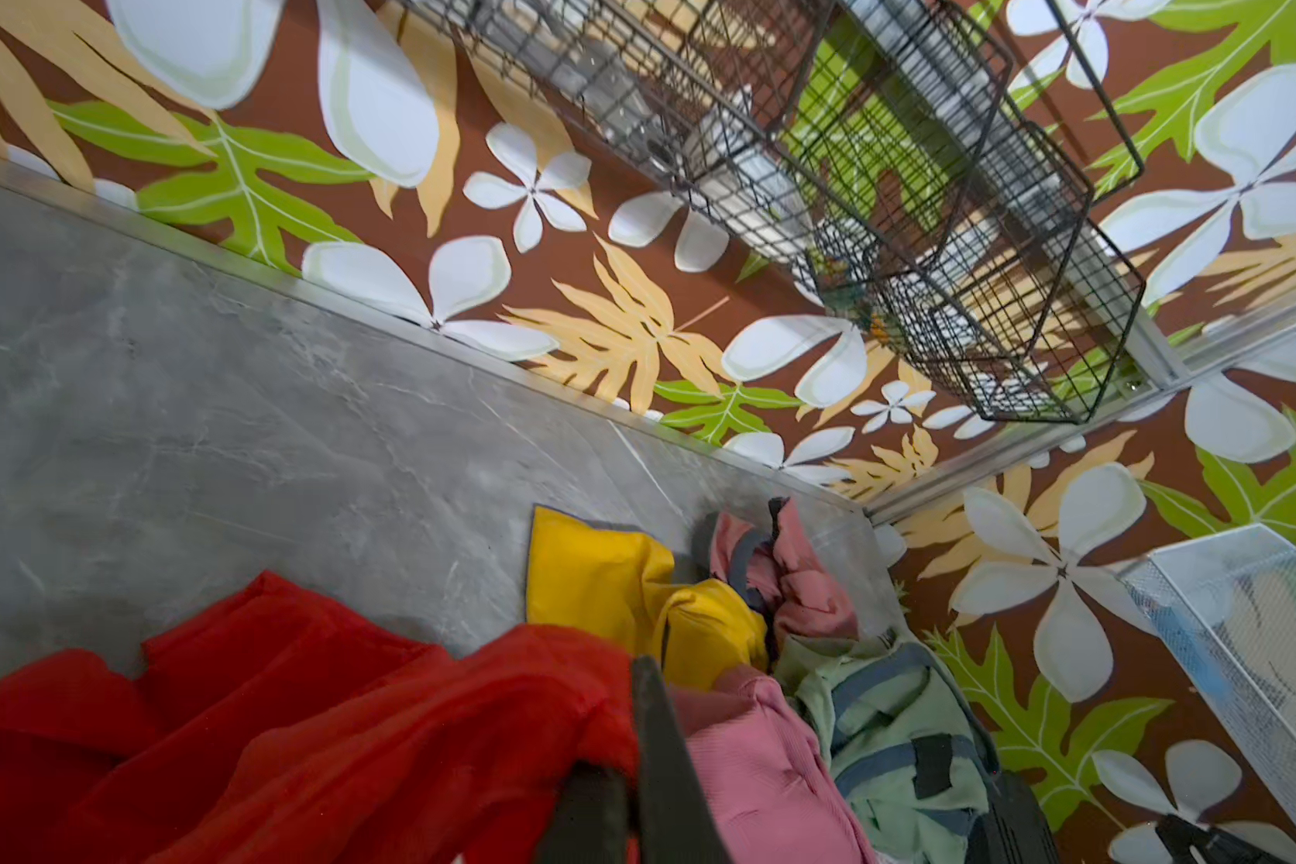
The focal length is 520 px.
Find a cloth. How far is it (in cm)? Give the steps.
Pixel: (603, 587)
Endpoints: (529, 553), (767, 656)
Apparent span = √((767 − 529)² + (656 − 553)²) = 259 px
True span ≈ 22.7 cm
Distance from the camera = focal length × true span ÷ apparent span = 520 × 22.7 ÷ 259 = 45.6 cm
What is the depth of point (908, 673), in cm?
43.5
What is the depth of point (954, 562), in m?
0.752
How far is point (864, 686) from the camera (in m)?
0.416
